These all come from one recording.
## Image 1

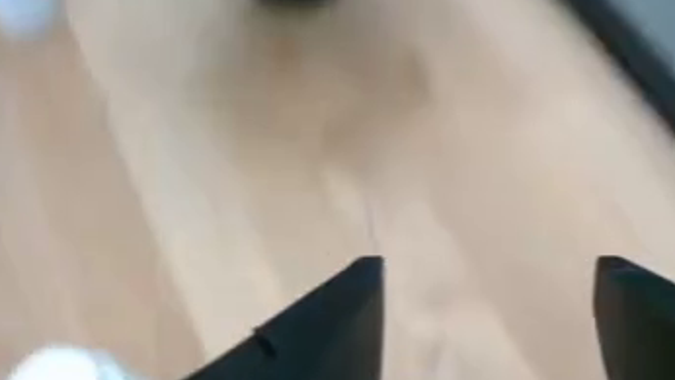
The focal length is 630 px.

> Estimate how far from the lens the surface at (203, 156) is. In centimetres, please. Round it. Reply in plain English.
Around 37 cm.
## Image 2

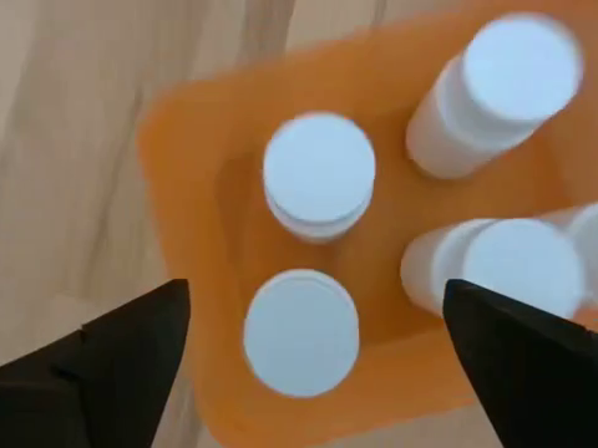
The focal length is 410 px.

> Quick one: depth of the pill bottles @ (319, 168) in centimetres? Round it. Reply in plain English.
Estimated at 12 cm.
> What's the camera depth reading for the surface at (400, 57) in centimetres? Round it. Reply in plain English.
Maybe 19 cm.
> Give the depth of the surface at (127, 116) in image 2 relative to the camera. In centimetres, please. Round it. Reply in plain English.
The surface at (127, 116) in image 2 sits about 20 cm away.
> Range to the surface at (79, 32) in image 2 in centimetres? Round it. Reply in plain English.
Approximately 20 cm.
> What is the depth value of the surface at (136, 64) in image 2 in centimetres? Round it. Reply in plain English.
Estimated at 20 cm.
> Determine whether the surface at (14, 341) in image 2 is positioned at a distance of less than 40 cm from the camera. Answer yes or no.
yes
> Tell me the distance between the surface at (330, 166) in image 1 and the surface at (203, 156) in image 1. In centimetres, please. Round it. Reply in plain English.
Roughly 7 cm in a straight line.
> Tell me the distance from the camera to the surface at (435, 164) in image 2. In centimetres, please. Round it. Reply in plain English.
Roughly 17 cm from the viewpoint.
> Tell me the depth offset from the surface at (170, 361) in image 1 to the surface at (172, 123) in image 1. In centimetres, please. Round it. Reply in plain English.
Close to 6 cm.
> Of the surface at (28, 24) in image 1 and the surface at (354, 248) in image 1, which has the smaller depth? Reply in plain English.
Closer: the surface at (354, 248) in image 1
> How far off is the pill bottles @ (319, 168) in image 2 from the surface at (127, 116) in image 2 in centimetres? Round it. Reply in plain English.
Roughly 12 cm.
